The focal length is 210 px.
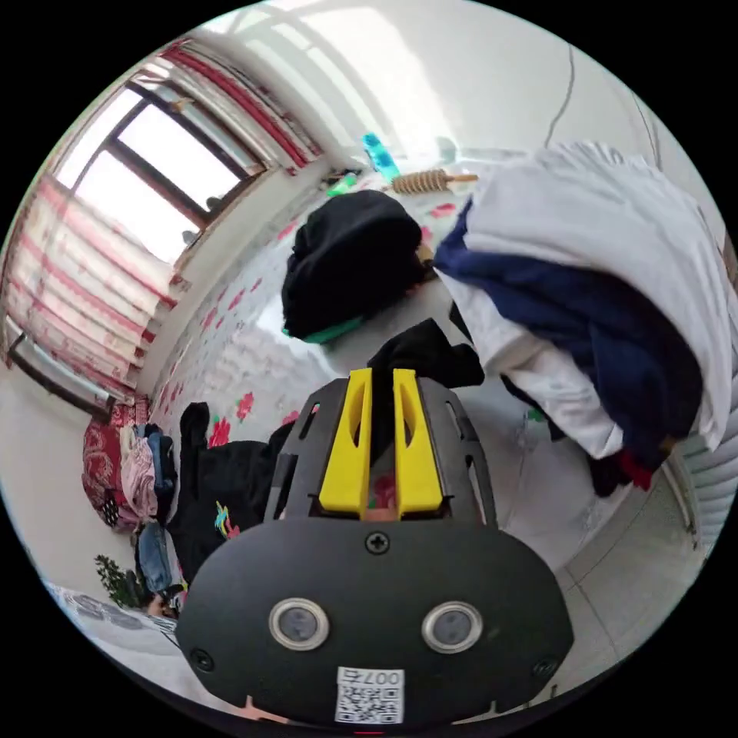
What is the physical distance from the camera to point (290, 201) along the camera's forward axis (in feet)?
4.04

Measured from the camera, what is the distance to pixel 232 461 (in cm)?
43.6

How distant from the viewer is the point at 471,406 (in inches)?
11.10

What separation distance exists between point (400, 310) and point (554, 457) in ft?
1.15

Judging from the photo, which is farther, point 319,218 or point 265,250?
point 265,250

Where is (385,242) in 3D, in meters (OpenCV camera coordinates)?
(0.022, -0.210, 0.295)

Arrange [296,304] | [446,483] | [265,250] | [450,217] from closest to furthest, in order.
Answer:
[446,483], [296,304], [450,217], [265,250]

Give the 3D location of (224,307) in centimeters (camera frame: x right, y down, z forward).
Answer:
(-85.5, -41.3, 104.6)

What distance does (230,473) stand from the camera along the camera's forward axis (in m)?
0.42

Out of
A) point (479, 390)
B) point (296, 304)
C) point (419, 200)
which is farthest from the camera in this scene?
point (419, 200)

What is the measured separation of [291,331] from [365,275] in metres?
0.17

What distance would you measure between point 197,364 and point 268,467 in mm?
979

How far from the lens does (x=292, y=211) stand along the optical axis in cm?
124.9

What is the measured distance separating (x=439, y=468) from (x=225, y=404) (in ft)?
2.37

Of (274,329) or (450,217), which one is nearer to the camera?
(450,217)

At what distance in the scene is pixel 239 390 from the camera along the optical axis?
1.905 ft

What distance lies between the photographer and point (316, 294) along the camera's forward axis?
0.34 m

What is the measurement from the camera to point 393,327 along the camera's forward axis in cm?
39.3

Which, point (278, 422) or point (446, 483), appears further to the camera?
point (278, 422)

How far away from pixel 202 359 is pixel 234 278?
26.12 inches

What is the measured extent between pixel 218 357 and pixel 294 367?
0.56m

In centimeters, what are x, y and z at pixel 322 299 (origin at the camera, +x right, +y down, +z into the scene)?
(-8.4, -13.5, 34.9)

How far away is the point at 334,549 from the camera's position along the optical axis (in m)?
0.04
